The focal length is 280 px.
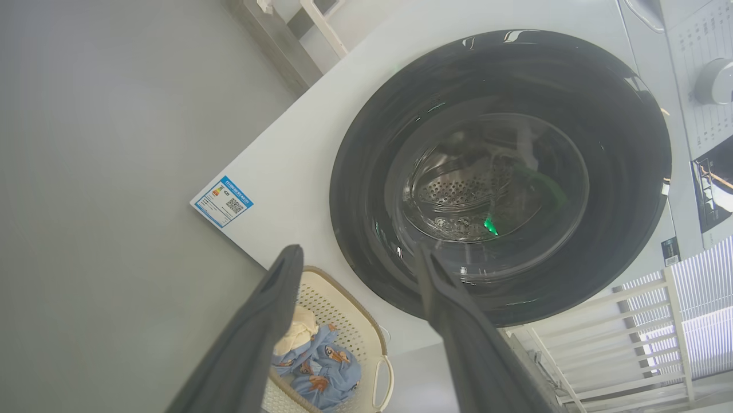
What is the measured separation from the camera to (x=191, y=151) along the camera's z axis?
619 millimetres

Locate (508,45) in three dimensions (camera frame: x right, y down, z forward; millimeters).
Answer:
(160, -201, 312)

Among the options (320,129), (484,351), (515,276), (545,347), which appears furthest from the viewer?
(545,347)

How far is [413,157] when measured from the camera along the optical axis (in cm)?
43.8

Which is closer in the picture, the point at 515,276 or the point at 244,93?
the point at 515,276

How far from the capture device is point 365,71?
36.7 cm

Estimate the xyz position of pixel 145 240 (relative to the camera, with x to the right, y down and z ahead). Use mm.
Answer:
(-370, 29, 462)

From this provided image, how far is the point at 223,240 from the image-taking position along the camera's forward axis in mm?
582

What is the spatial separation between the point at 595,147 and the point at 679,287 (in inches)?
74.61

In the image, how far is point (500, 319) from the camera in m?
0.524

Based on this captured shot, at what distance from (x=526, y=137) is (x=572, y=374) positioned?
2421 millimetres

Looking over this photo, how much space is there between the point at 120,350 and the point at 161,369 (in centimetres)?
6.1

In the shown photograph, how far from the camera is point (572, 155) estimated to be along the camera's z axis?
39.9 cm

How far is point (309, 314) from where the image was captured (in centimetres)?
53.0

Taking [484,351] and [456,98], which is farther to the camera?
[456,98]

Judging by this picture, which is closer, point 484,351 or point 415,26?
point 484,351

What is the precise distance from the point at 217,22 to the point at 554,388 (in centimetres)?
303.0

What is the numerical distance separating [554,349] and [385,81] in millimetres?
2273

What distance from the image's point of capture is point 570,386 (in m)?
2.114

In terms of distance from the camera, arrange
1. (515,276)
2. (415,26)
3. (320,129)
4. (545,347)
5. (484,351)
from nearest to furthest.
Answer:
(484,351)
(415,26)
(320,129)
(515,276)
(545,347)

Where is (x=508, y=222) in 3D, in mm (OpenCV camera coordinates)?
(261, 0, 519)

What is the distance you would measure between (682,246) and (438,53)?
1.772ft

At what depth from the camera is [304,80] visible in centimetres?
99.9
